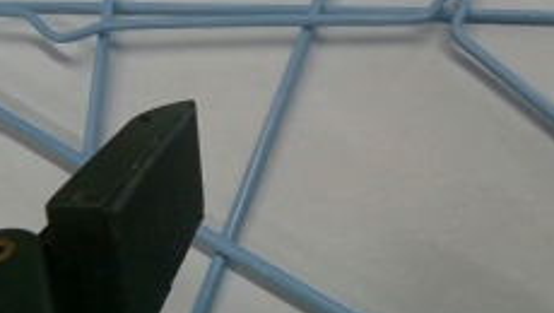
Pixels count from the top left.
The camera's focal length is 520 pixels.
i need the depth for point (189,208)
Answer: Approx. 9.5 cm
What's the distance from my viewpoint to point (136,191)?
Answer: Approx. 7.6 cm
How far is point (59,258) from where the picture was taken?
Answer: Approx. 7.4 cm
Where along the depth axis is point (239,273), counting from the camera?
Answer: Approx. 16.5 cm
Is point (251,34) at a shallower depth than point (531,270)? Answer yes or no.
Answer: No
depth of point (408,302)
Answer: Approx. 14.7 cm
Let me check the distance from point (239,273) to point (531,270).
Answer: Approx. 8.5 cm
